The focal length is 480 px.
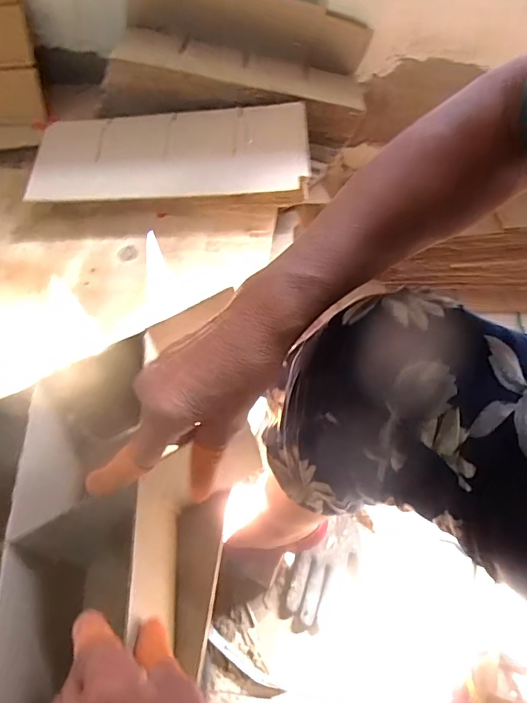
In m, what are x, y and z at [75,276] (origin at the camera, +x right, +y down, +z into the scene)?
(-0.229, -0.091, 0.578)

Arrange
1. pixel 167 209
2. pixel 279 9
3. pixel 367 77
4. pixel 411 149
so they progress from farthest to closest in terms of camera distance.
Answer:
pixel 367 77 → pixel 279 9 → pixel 167 209 → pixel 411 149

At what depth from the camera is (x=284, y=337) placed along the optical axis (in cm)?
27.6

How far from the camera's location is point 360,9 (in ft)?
2.63

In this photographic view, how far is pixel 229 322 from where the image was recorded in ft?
0.93

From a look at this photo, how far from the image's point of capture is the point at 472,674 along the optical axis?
2.168ft

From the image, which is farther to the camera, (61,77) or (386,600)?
(61,77)

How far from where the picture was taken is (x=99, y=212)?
612mm

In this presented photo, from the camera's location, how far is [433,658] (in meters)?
0.68

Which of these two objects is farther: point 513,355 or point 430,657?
point 430,657

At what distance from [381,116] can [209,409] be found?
74.4cm

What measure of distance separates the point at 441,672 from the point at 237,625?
29.3 cm

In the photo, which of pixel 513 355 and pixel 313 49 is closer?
pixel 513 355

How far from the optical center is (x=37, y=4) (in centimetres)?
70.5

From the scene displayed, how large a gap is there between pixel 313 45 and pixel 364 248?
601mm

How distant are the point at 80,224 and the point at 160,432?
0.44 m

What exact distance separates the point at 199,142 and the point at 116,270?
20.6 cm

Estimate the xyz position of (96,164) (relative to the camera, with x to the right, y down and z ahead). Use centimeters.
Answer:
(-21.7, -24.3, 61.8)

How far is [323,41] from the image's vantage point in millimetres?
713

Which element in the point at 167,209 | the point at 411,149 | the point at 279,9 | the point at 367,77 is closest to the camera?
the point at 411,149

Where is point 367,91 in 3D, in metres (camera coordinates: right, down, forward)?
(0.172, -0.428, 0.782)

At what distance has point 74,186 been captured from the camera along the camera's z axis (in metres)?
0.60

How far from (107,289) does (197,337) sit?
1.078ft
